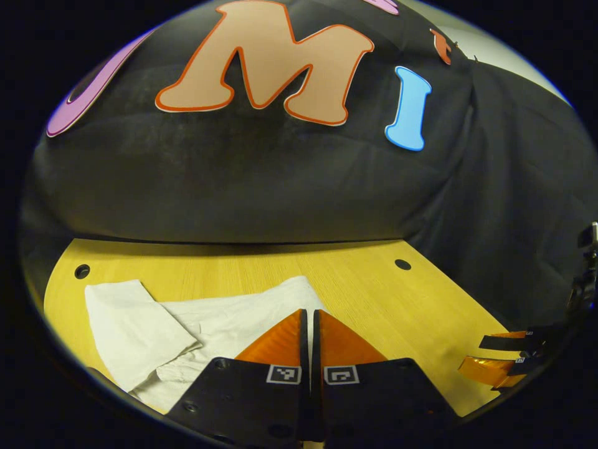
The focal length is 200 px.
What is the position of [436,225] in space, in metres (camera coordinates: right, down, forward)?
(0.424, 0.001, 0.509)

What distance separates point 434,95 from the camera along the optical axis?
265mm

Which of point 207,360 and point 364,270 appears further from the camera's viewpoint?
point 364,270

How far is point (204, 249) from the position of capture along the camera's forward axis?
1.337 feet

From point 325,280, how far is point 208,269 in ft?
0.764

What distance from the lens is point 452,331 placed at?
239mm

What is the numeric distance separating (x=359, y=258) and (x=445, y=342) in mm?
291

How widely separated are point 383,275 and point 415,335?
0.563 ft

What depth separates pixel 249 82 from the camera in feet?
0.642

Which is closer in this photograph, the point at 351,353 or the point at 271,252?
the point at 351,353

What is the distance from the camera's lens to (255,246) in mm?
445

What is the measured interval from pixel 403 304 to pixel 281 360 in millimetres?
340

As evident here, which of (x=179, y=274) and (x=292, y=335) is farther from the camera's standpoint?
(x=179, y=274)

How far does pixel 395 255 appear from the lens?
469mm

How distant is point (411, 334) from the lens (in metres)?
0.247

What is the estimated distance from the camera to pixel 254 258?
407 millimetres

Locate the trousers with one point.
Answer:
(164, 330)

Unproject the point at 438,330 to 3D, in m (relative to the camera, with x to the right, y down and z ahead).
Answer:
(0.250, 0.219, 0.248)
